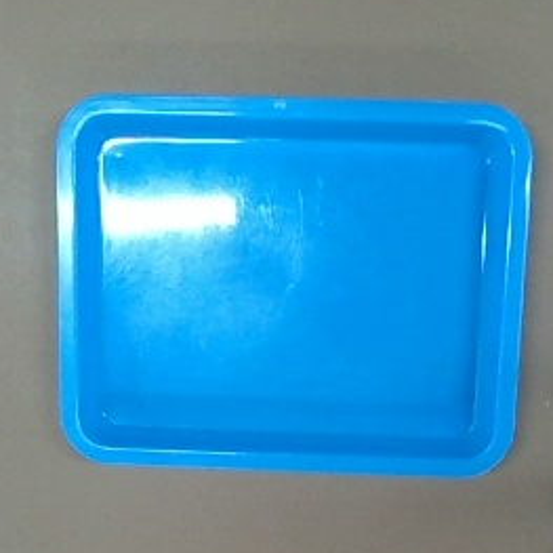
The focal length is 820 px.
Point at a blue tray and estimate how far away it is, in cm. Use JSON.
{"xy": [291, 274], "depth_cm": 61.0}
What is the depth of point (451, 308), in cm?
61.1
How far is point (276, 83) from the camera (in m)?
0.589
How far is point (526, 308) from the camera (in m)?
0.610
